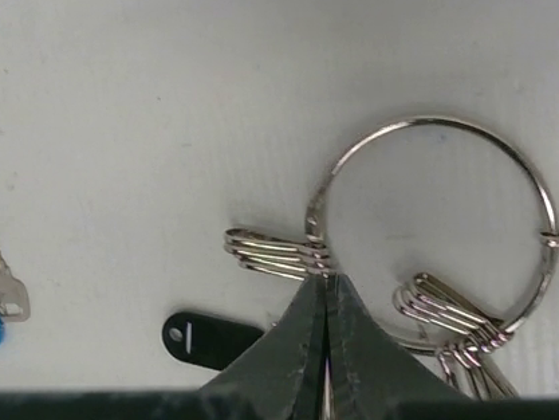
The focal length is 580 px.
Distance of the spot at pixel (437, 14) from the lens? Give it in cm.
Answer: about 17.8cm
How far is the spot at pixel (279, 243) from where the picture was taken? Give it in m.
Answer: about 0.216m
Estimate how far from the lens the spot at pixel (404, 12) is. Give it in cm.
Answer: about 18.2cm
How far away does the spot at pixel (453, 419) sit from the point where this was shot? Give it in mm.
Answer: about 31mm
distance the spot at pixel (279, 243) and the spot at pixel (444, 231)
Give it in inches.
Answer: about 2.4in
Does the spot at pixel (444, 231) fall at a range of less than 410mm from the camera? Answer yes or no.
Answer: yes
